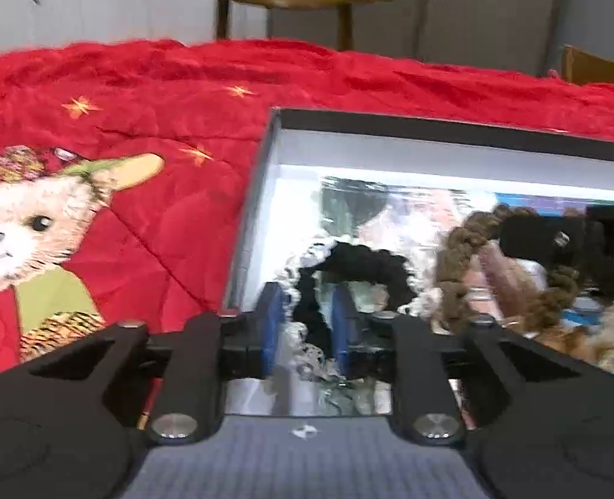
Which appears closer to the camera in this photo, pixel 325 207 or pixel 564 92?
pixel 325 207

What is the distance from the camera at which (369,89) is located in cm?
35.9

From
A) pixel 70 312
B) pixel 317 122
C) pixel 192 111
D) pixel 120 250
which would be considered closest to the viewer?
pixel 70 312

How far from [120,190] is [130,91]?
0.444 ft

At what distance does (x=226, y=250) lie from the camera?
8.87 inches

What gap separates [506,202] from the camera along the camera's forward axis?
25.0 centimetres

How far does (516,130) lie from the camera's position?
251mm

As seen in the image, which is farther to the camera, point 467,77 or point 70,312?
point 467,77

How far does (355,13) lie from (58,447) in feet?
4.337

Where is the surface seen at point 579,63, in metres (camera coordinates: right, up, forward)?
(0.392, 0.251, 0.504)

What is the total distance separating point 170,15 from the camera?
4.696ft

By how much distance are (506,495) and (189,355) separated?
6.2 centimetres

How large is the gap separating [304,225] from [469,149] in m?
0.118

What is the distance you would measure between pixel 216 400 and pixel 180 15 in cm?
168.8

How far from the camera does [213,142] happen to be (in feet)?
0.966

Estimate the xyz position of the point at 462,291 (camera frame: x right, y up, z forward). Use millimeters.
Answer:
(66, -19, 181)

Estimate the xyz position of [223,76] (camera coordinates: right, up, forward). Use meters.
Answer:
(-0.073, 0.148, 0.358)

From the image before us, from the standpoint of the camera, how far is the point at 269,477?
5.4cm

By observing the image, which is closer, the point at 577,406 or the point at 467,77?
the point at 577,406

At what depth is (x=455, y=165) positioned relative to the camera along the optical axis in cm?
26.2

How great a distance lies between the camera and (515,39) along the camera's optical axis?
1.212 metres

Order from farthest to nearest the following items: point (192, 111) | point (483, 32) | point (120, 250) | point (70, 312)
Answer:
1. point (483, 32)
2. point (192, 111)
3. point (120, 250)
4. point (70, 312)
